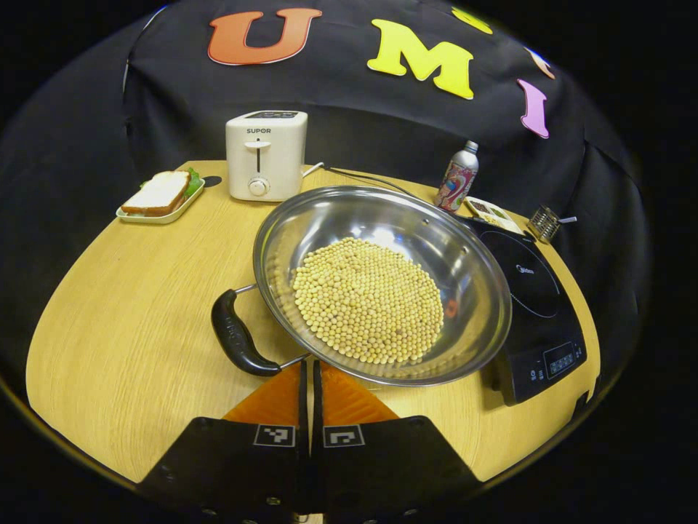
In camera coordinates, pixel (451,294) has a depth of 26 cm.
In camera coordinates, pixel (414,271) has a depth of 27 cm.
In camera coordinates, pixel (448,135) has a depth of 56 cm.
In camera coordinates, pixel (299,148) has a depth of 30 cm.
